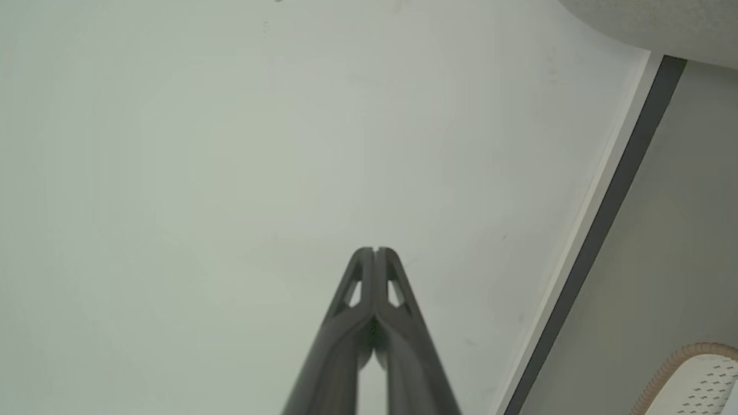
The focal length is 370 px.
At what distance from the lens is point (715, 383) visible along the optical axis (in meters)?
0.365

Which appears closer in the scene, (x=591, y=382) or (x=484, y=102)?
(x=484, y=102)

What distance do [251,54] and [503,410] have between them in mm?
970

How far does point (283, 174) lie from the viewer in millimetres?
596

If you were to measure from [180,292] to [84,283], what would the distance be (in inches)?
6.82

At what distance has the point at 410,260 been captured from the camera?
681mm

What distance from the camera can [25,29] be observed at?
487 millimetres

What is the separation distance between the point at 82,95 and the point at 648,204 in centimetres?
88.1

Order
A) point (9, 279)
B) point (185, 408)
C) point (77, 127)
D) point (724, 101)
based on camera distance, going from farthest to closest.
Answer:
point (185, 408) → point (9, 279) → point (77, 127) → point (724, 101)

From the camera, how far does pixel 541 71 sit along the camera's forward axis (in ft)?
1.769

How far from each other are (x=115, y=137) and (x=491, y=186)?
1.941ft

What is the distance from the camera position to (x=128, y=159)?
57.5 centimetres

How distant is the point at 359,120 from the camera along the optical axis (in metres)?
0.562

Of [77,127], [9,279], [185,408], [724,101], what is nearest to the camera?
[724,101]

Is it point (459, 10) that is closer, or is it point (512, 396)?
point (459, 10)

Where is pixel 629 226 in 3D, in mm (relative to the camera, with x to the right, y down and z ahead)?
(455, 32, 618)

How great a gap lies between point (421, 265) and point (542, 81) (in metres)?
0.367

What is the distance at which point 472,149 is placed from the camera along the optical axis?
591 millimetres

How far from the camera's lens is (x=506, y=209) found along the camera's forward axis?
64.4cm

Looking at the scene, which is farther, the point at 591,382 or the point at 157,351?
the point at 157,351

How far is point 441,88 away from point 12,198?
705mm

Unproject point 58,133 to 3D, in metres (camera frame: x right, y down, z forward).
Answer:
(-0.459, -0.110, 0.551)

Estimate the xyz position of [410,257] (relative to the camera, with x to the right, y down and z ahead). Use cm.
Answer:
(7.7, 9.3, 67.8)
